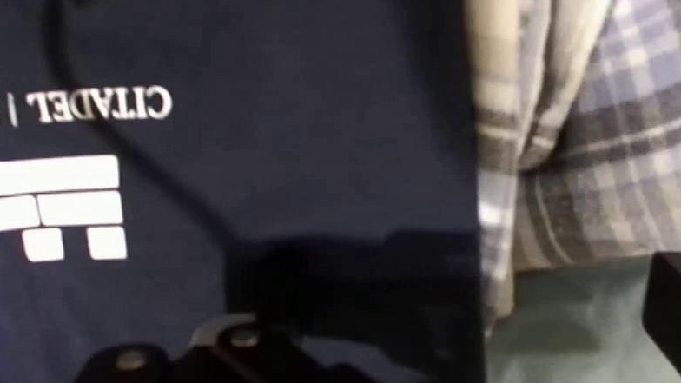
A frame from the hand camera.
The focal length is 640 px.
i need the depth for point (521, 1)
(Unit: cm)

Roughly 14.3 cm.

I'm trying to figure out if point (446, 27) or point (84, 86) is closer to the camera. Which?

I'd say point (446, 27).

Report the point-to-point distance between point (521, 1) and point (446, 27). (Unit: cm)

~1.8 cm

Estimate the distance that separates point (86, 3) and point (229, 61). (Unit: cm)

4.0 cm or so.

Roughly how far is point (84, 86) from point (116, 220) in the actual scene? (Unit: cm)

I'd say 3.5 cm.

